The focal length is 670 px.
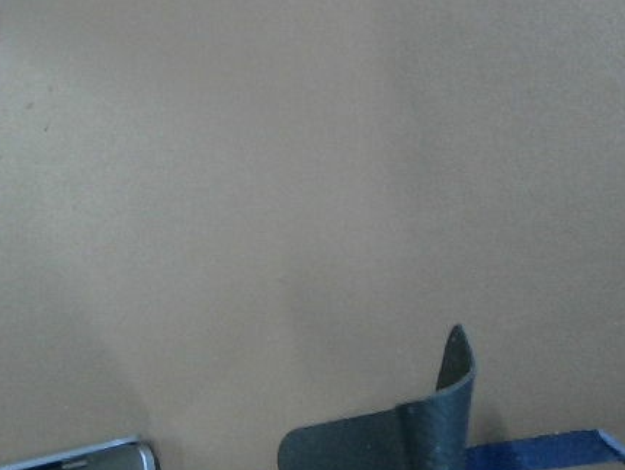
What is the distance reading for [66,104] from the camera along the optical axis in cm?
35.2

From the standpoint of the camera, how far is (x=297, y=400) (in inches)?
9.93

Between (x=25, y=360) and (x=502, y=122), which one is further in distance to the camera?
(x=25, y=360)

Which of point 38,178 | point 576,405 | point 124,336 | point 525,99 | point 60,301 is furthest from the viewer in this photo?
point 38,178

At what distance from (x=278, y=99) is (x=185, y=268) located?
8.2cm

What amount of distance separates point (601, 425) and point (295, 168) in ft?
0.48

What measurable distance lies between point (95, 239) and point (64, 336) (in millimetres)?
48

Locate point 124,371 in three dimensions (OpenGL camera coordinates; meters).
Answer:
(-0.082, -0.060, -0.303)

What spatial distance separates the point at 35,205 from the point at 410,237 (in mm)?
210

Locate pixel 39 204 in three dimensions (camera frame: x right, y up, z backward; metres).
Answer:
(-0.136, 0.015, -0.351)

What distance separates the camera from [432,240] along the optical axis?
0.23 metres

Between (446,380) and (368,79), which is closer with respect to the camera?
(446,380)

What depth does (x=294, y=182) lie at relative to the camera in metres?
0.27

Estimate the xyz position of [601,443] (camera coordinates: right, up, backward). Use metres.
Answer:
(0.083, -0.060, -0.189)

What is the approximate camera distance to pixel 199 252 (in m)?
0.29

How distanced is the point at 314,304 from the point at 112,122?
0.15 metres

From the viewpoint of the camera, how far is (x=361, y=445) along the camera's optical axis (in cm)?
23.0

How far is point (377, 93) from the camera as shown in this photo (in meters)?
0.25

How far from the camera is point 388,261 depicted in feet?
0.79

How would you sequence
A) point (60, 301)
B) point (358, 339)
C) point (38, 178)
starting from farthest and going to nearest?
point (38, 178), point (60, 301), point (358, 339)

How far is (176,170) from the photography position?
30.4 cm

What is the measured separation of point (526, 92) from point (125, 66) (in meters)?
0.20

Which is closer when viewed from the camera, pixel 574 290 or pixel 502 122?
pixel 574 290
